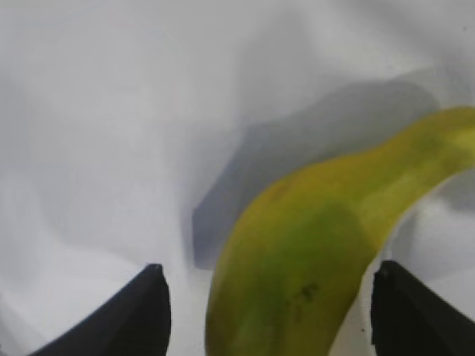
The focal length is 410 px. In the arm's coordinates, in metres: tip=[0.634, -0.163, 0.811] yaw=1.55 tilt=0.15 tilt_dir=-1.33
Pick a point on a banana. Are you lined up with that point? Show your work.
Banana: pixel (301, 247)
Spot straight below the gripper: (268, 275)
Error right in the image ≈ 0.010 m
Error up in the image ≈ 0.022 m
Image right, in the arm's axes = (cos(yaw), sin(yaw)) = (cos(1.55), sin(1.55)) = (0.021, 1.000)
Image up, in the arm's axes = (-sin(yaw), cos(yaw)) = (-1.000, 0.021)
Move = error right · image right + error up · image up = 0.010 · (0.021, 1.000) + 0.022 · (-1.000, 0.021) = (-0.022, 0.010) m
New position = tip + move = (0.634, -0.163) + (-0.022, 0.010) = (0.612, -0.153) m
Distance to move = √((-0.022)² + 0.010²) = 0.024 m
Lined up (within 0.02 m)? 0.024 ≥ 0.02, so no
